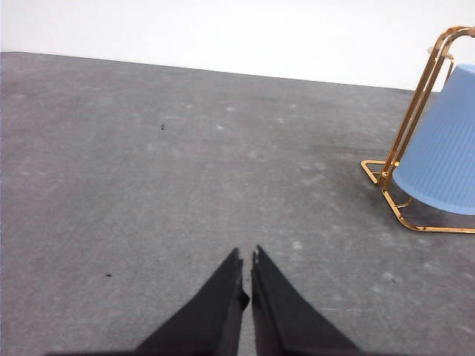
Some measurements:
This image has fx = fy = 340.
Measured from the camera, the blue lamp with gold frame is 29.0 cm away.
